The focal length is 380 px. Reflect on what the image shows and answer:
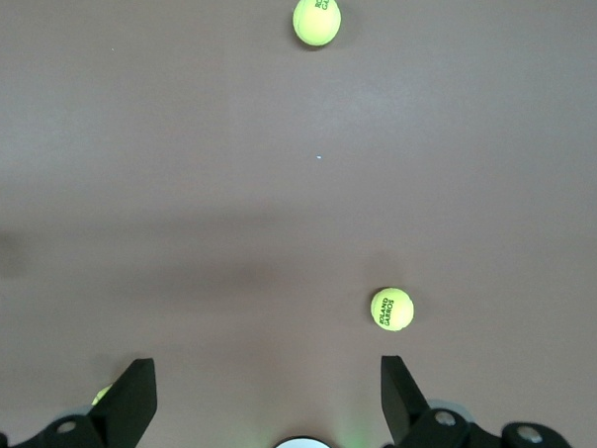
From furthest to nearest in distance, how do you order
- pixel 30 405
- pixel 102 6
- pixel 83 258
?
1. pixel 30 405
2. pixel 83 258
3. pixel 102 6

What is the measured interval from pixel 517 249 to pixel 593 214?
134 millimetres

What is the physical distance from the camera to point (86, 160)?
625 millimetres

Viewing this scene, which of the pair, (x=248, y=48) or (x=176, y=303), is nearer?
(x=248, y=48)

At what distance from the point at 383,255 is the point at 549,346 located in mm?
346

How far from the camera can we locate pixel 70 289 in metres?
0.669

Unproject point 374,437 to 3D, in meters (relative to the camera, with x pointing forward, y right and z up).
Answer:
(0.721, 0.143, -0.404)

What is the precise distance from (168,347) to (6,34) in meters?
0.575

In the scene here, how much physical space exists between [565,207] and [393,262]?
296 millimetres

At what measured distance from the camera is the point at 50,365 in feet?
2.290

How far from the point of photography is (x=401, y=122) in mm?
608

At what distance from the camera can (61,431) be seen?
0.327 ft

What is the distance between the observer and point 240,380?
700mm

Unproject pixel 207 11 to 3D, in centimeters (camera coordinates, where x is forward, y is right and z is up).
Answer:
(58.0, -14.0, 32.6)

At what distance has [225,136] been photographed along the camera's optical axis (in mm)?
616

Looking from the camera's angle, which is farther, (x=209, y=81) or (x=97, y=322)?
(x=97, y=322)

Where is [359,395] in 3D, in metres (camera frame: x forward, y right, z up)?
(0.703, 0.112, -0.315)

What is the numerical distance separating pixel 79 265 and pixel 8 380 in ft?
0.907

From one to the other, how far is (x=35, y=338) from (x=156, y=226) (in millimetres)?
319

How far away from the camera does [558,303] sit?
2.179 feet

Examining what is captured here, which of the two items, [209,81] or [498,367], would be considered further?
[498,367]

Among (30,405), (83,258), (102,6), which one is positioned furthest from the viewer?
(30,405)

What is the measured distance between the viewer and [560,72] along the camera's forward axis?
0.591m
